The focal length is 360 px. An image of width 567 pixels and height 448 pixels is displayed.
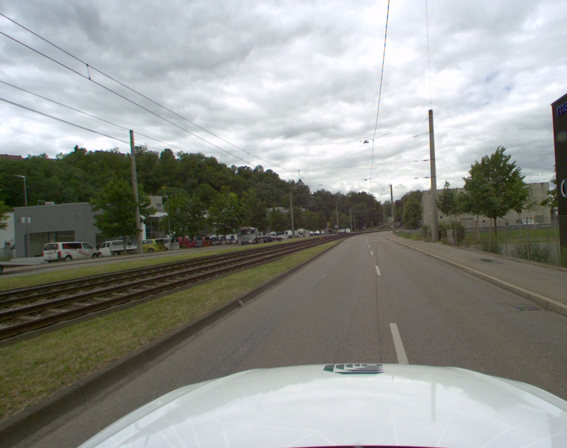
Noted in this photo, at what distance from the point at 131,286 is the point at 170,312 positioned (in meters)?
5.66

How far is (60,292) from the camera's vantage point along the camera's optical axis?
11721mm

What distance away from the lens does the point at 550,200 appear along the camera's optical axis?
23071mm

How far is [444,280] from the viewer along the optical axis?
31.4 feet

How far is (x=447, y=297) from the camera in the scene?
7.21m

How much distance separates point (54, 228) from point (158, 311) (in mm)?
55786

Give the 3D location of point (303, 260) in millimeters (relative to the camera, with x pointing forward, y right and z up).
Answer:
(16456, 1037, -1665)

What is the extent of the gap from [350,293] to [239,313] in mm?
2706

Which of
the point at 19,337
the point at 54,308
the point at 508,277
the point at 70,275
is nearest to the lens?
the point at 19,337

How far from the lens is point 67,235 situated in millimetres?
64940

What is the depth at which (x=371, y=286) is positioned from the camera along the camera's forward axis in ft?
30.0

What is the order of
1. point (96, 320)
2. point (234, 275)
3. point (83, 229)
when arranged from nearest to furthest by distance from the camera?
point (96, 320) < point (234, 275) < point (83, 229)

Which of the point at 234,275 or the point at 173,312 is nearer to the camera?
the point at 173,312

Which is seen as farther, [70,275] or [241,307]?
[70,275]

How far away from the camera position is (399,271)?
469 inches

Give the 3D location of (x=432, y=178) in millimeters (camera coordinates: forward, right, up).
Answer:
(32091, 14143, 4246)

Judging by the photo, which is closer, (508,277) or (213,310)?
(213,310)

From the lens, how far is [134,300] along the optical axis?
9.48 metres

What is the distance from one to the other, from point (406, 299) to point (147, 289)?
26.9 ft

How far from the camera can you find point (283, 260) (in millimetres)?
18354

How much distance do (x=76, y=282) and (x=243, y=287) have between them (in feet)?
26.2

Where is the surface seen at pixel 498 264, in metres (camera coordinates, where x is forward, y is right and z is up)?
(11.52, 7.55, -1.41)

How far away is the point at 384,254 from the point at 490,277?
10756 mm
